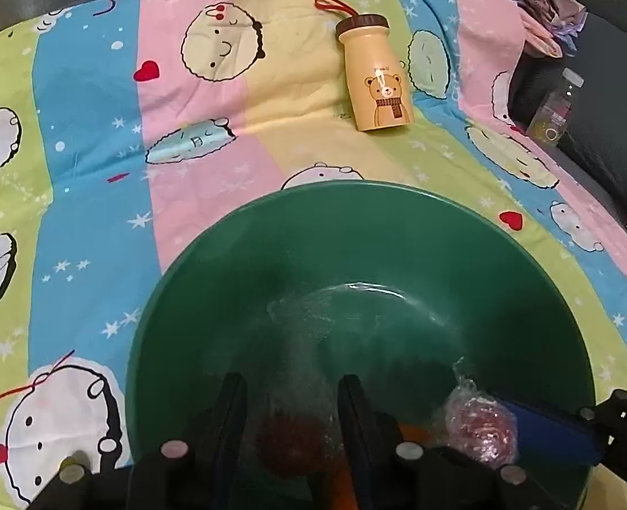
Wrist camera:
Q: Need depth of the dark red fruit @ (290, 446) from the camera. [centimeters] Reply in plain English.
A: Along the camera's viewing axis, the dark red fruit @ (290, 446) is 14.8 centimeters out.
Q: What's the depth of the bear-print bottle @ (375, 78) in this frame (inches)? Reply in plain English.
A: From the lens, the bear-print bottle @ (375, 78) is about 13.5 inches away.
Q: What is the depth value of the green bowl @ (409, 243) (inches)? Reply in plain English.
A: The green bowl @ (409, 243) has a depth from the camera of 8.0 inches.
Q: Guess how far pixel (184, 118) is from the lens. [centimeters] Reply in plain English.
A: From where the picture was taken, pixel (184, 118) is about 34.3 centimeters away.
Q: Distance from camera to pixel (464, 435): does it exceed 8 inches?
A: No.
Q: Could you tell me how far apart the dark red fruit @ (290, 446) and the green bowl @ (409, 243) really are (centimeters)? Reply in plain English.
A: The vector from the dark red fruit @ (290, 446) to the green bowl @ (409, 243) has a length of 13.2 centimeters.
